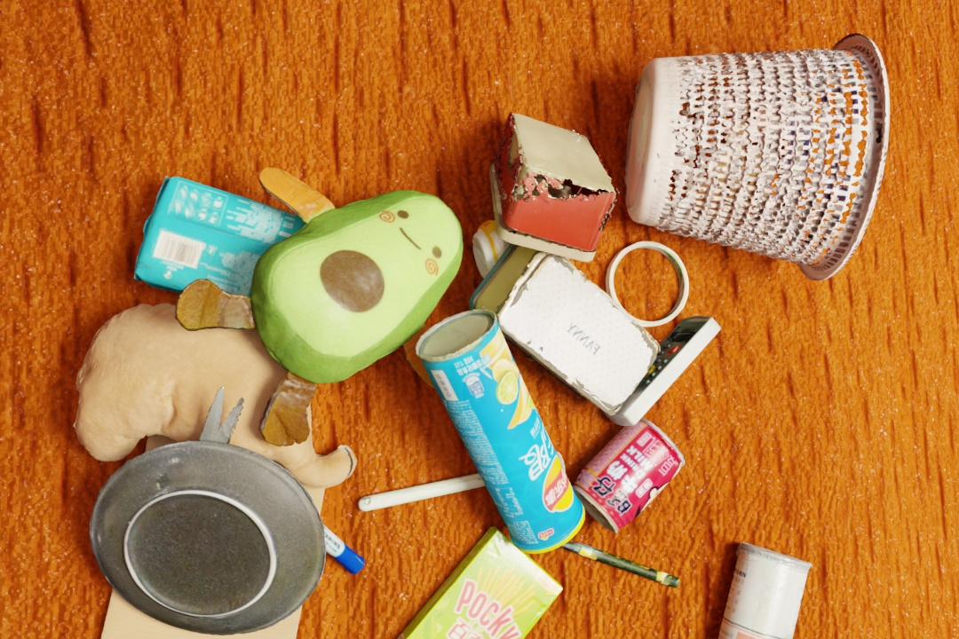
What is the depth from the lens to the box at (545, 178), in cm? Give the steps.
Edge pixels: (490, 166), (614, 205)
Actual size across the line of sight: about 11.3 cm
Size in pixels = sqrt((614 - 490)^2 + (205 - 166)^2) = 130 px
Focal length: about 810 px
Distance = focal length * actual size / size in pixels = 810 * 11.3 / 130 = 70.4 cm
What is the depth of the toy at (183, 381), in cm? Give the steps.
Edge pixels: (74, 425), (357, 460)
Actual size across the line of sight: about 23.3 cm
Size in pixels = sqrt((357 - 74)^2 + (460 - 425)^2) = 285 px
Distance = focal length * actual size / size in pixels = 810 * 23.3 / 285 = 66.2 cm
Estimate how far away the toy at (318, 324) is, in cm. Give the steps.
Edge pixels: (460, 224), (260, 425)
Actual size across the line of sight: about 22.9 cm
Size in pixels = sqrt((460 - 260)^2 + (425 - 224)^2) = 284 px
Distance = focal length * actual size / size in pixels = 810 * 22.9 / 284 = 65.3 cm
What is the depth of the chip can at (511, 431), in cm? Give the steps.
Edge pixels: (448, 317), (555, 547)
Actual size across the line of sight: about 21.4 cm
Size in pixels = sqrt((555 - 448)^2 + (547 - 317)^2) = 254 px
Distance = focal length * actual size / size in pixels = 810 * 21.4 / 254 = 68.2 cm
